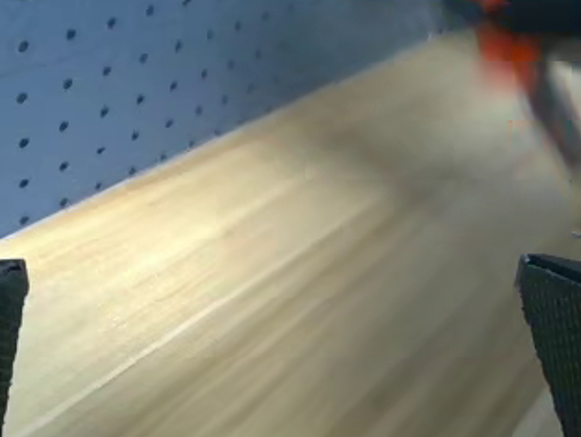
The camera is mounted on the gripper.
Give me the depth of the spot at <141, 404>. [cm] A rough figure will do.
30 cm
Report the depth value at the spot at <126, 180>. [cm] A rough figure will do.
41 cm
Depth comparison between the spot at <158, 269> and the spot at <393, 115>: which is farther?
The spot at <393, 115>
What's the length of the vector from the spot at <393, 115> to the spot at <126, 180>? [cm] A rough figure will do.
21 cm
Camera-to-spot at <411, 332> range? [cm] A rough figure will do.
37 cm
